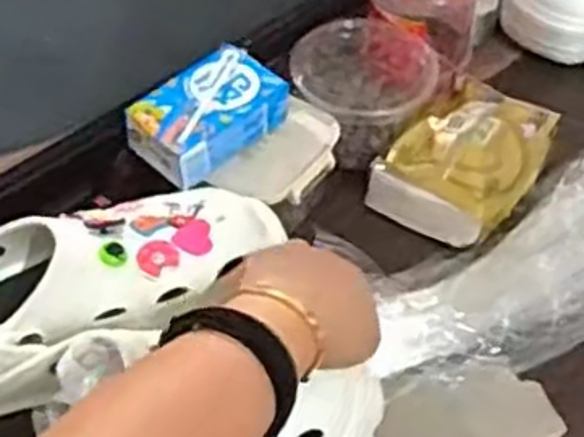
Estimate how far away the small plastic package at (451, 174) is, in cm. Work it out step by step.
Edges: (493, 87), (425, 236)
Actual size: about 12.7 cm
Apparent size = sqrt((493 - 425)^2 + (236 - 87)^2) = 164 px
Focal length: about 990 px
Depth = focal length * actual size / apparent size = 990 * 12.7 / 164 = 76.7 cm
